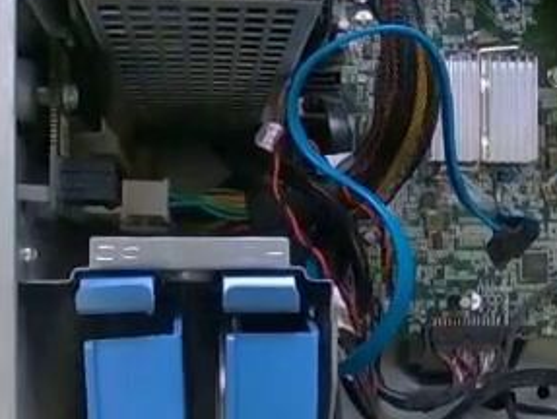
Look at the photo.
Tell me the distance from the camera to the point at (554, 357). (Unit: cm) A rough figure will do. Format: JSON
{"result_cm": 32}
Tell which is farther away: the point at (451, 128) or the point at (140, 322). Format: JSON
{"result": "point at (451, 128)"}
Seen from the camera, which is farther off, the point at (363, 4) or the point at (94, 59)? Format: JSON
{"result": "point at (363, 4)"}
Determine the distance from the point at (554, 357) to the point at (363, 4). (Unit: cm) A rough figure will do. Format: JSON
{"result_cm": 17}
